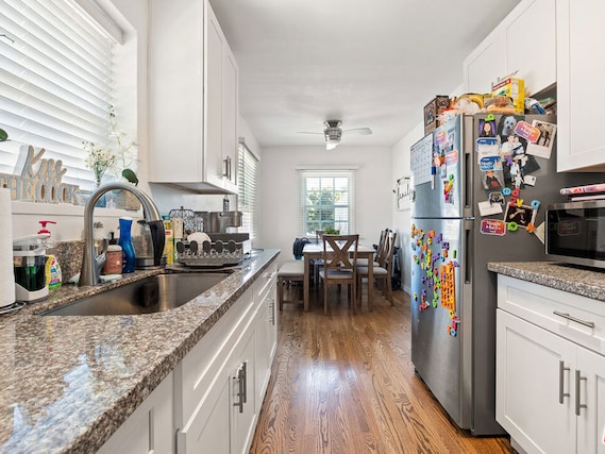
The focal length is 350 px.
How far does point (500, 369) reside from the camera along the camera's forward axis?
1.63 metres

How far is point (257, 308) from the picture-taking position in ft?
5.72

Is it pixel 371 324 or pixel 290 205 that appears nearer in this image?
pixel 371 324

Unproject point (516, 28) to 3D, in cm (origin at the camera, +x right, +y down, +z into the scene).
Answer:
(125, -116, 200)

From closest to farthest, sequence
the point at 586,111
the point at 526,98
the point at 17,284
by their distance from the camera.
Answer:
the point at 17,284 < the point at 586,111 < the point at 526,98

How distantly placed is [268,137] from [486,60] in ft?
12.4

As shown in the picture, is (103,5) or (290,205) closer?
(103,5)

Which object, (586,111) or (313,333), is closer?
(586,111)

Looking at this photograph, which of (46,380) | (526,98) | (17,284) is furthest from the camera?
(526,98)

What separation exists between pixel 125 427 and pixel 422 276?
6.54 ft

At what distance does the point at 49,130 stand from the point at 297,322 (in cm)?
286

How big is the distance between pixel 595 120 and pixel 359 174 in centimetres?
487

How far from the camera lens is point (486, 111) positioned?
175 cm

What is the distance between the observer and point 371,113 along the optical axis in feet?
14.3

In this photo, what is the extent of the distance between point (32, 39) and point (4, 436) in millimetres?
1463

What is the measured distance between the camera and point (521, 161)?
166cm

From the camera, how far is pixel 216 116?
2.15 m

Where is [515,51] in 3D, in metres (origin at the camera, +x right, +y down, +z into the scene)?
(1.25, -1.03, 2.01)

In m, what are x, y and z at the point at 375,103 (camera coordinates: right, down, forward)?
(0.85, -1.43, 4.02)

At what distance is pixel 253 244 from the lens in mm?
5823

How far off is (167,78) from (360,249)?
10.1 feet

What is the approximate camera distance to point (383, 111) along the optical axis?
14.0 ft

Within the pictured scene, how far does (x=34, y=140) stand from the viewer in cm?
131
